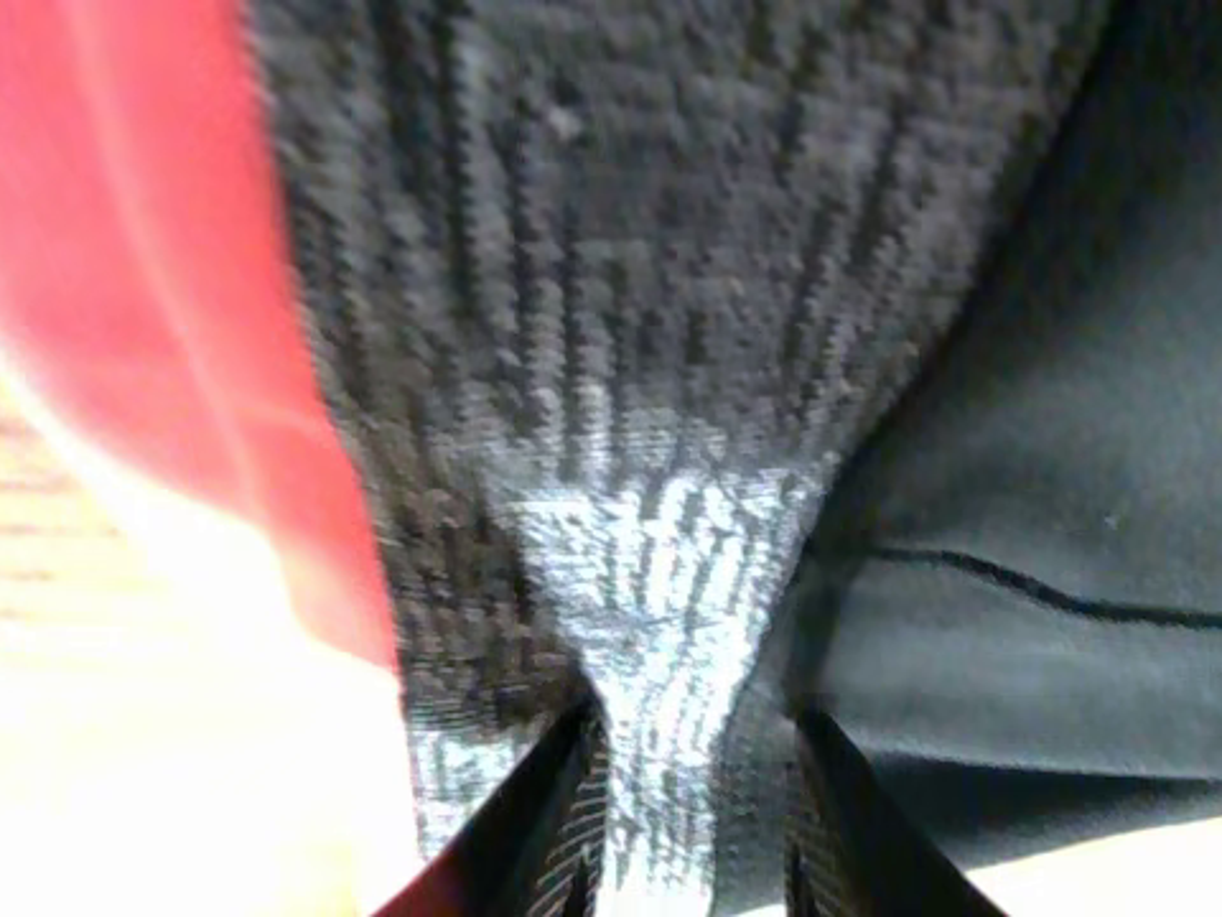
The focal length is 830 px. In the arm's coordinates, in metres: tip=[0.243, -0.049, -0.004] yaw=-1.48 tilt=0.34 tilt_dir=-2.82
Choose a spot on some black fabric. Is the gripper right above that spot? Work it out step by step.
Black fabric: at (1154, 536)
Spot straight below the gripper: (674, 752)
Error right in the image ≈ 0.044 m
Error up in the image ≈ 0.033 m
Image right, in the arm's axes = (cos(yaw), sin(yaw)) = (cos(-1.48), sin(-1.48)) = (0.091, -0.996)
Image up, in the arm's axes = (-sin(yaw), cos(yaw)) = (0.996, 0.091)
Move = error right × image right + error up × image up = 0.044 × (0.091, -0.996) + 0.033 × (0.996, 0.091) = (0.037, -0.041) m
New position = tip + move = (0.243, -0.049) + (0.037, -0.041) = (0.280, -0.090) m
Length of the move = √(0.037² + (-0.041)²) = 0.055 m
Lined up (within 0.02 m)? 0.055 ≥ 0.02, so no
